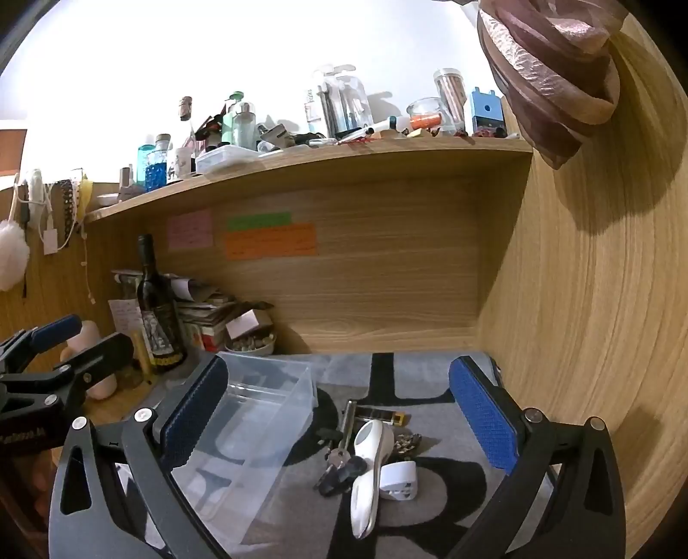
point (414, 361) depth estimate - 440 millimeters.
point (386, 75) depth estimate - 416 millimeters.
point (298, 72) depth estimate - 440 millimeters.
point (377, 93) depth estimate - 431 millimeters.
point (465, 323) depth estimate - 490 millimeters.
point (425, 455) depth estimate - 249 millimeters.
